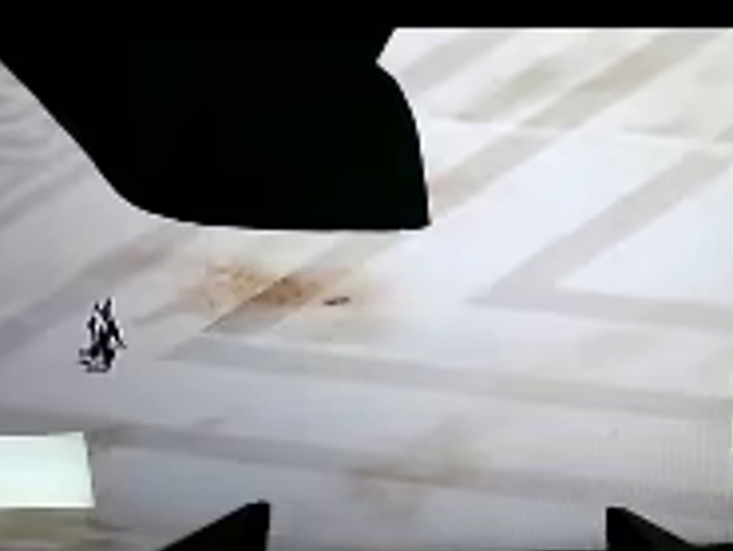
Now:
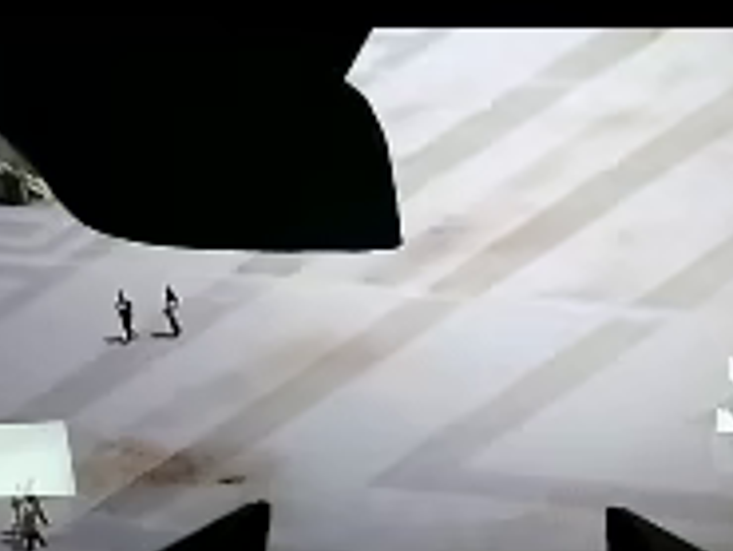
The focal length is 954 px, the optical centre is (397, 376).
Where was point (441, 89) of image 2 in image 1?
[471, 73]
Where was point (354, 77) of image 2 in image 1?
[388, 61]
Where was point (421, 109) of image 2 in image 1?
[452, 92]
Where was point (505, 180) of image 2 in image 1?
[531, 161]
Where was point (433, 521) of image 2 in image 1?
[459, 495]
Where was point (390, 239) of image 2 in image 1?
[420, 218]
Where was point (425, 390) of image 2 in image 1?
[453, 366]
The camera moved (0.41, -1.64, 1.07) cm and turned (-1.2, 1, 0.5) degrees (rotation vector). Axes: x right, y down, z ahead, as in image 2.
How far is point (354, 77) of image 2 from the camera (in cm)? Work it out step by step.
In image 1: (388, 61)
Lens distortion: small
Without the rotation = (388, 61) rotated by (1.2, -1, -0.5) degrees = (368, 39)
Shift in y = 39 - 77 = -38 px
Pixels from centre = 39 - 376 = -337 px
Depth = (focal length * move down - pixels from centre * move ahead) / shift = (954 * (-1.64) - (-337) * 1.07) / (-38) = (-1564.56 - (-360.59)) / (-38) = -1203.97 / (-38) = 31.7 cm
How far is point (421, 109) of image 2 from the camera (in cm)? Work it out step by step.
In image 1: (452, 92)
Lens distortion: small
Without the rotation = (452, 92) rotated by (1.2, -1, -0.5) degrees = (433, 70)
Shift in y = 70 - 109 = -39 px
Pixels from centre = 70 - 376 = -306 px
Depth = (focal length * move down - pixels from centre * move ahead) / shift = (954 * (-1.64) - (-306) * 1.07) / (-39) = (-1564.56 - (-327.42)) / (-39) = -1237.14 / (-39) = 31.7 cm
